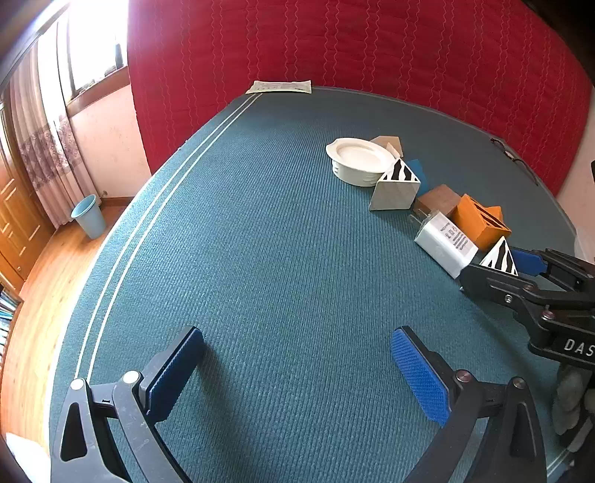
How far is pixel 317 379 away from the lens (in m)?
0.10

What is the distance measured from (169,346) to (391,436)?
0.12 meters

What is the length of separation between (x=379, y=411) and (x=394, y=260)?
97 millimetres

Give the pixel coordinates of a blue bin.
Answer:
(89,216)

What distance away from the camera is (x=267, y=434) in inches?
3.36

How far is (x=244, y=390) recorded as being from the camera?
9.8cm

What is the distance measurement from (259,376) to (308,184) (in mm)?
157

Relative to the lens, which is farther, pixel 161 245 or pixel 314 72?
pixel 314 72

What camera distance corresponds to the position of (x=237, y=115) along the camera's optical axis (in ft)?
1.02

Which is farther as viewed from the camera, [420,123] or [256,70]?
[256,70]

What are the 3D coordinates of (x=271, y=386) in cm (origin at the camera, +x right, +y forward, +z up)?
(-1.3, 10.0, -6.2)

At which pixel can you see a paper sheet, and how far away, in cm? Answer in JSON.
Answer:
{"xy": [281, 86], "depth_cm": 41.7}

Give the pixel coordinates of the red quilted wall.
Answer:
[372,48]

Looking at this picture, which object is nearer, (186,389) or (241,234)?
(186,389)

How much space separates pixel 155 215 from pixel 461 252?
24.2cm

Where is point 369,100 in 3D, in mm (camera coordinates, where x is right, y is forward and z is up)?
(158, 400, 355)

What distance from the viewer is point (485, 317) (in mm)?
120

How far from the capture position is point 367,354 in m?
0.11

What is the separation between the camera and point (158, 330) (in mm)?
113

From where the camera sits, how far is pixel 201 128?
0.28 m
